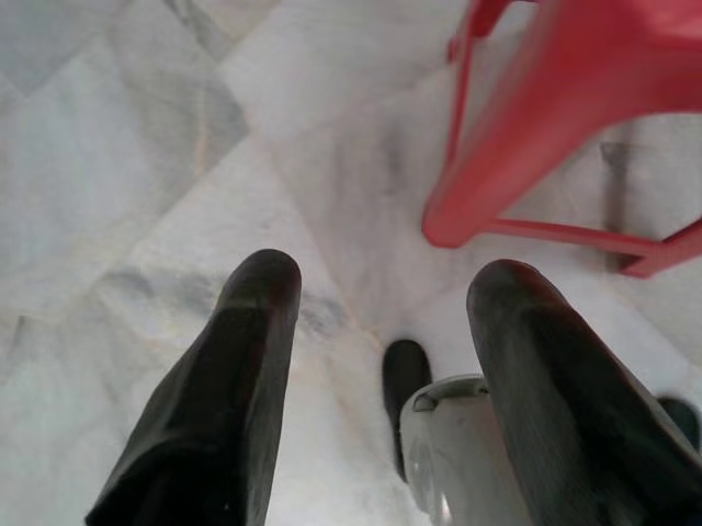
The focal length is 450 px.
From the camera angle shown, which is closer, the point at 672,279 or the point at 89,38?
the point at 672,279

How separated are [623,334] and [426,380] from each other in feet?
0.96

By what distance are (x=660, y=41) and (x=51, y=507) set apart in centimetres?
90.9

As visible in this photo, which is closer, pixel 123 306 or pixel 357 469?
pixel 357 469

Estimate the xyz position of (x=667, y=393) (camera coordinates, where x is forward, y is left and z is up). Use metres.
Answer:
(0.619, -0.439, -0.183)

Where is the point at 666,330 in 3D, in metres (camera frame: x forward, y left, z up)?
(0.630, -0.445, -0.095)

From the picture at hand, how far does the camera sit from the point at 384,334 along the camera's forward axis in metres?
0.66

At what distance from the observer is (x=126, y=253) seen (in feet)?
2.32

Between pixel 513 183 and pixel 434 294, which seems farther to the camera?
pixel 434 294

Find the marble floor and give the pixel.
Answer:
(133, 164)

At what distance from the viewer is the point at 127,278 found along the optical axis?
70.1cm

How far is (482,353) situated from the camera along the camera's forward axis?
0.10 metres

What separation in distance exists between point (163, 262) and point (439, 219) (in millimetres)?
431

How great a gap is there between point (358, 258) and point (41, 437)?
567 mm

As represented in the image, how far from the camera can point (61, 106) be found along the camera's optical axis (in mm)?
773

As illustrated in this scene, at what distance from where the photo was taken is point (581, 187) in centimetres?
66.0

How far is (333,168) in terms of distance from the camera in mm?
692

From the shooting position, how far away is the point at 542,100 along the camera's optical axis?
0.29m
